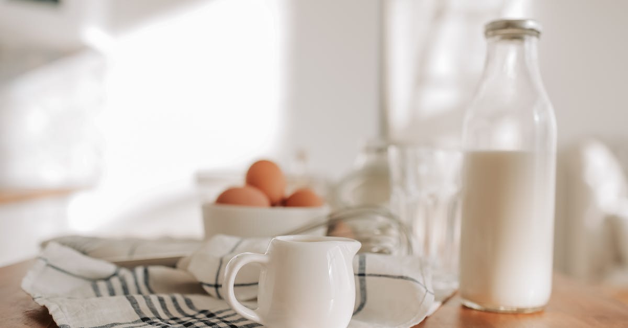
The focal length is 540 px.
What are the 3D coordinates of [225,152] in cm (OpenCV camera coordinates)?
(-44, -6, 270)

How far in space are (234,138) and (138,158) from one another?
1.55 ft

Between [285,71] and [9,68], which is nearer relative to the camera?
[9,68]

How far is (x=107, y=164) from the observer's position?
2598mm

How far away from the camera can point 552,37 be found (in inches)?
129

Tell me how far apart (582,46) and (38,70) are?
2.97 metres

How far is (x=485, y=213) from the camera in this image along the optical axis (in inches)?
20.7

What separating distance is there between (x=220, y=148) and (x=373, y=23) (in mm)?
1040

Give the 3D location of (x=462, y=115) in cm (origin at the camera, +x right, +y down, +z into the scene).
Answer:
(92, -30, 334)

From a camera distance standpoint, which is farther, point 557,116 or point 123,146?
point 557,116

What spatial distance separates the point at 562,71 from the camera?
326cm

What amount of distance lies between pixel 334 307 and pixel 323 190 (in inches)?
45.4

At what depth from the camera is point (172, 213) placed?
2678 millimetres

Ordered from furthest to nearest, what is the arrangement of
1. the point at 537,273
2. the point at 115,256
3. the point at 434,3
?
the point at 434,3, the point at 115,256, the point at 537,273

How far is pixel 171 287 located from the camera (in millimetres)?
571

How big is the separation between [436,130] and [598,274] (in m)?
1.19

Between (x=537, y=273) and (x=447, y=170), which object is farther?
(x=447, y=170)

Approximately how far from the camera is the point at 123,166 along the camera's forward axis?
262 centimetres

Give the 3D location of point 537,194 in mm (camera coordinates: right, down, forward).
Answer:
(214, 29, 516)

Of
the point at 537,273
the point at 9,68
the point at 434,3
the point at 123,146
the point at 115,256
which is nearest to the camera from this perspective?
the point at 537,273

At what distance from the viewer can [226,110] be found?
272 centimetres

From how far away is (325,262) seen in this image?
396 millimetres

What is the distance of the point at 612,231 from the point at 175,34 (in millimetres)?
2425
